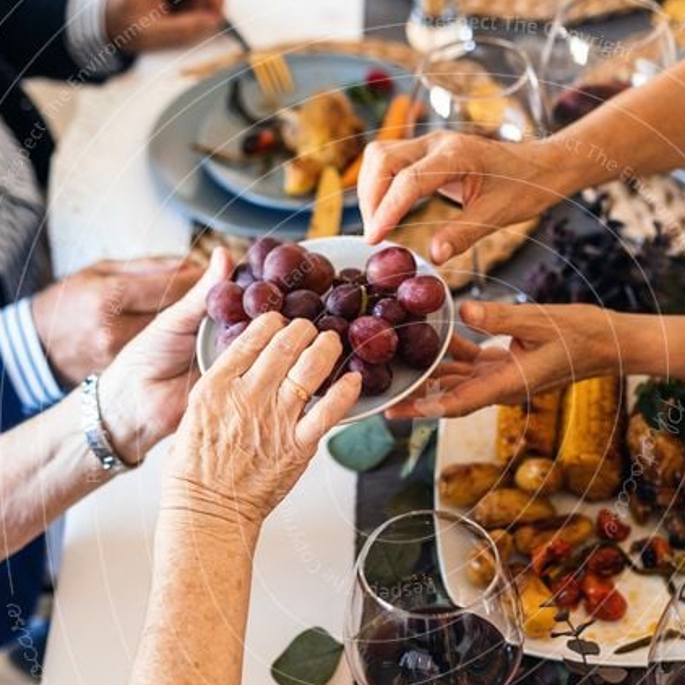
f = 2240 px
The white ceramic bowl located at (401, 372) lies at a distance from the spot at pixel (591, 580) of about 0.18 m.
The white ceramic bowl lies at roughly 1.40 m from the camera.
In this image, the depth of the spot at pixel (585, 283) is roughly 1.60 m.
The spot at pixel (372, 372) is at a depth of 1.36 m.
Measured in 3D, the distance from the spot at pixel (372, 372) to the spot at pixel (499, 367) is 0.12 m.
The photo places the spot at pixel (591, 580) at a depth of 1.43 m.
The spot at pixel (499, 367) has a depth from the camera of 1.45 m.
